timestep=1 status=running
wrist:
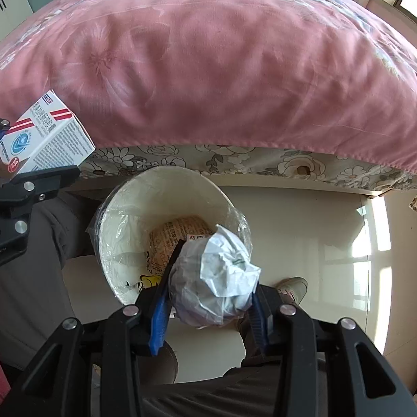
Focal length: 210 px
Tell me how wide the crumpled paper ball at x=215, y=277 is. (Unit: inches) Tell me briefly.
The true width of the crumpled paper ball at x=215, y=277 is 1.5 inches.
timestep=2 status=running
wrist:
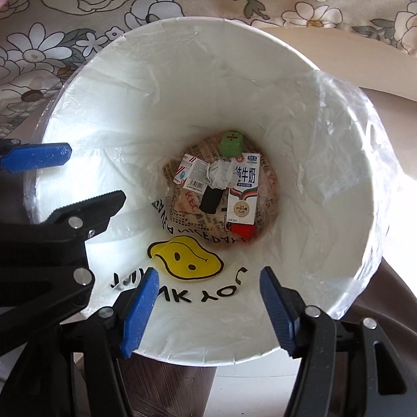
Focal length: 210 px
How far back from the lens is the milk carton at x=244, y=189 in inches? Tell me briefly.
In this image, the depth of the milk carton at x=244, y=189 is roughly 13.2 inches.
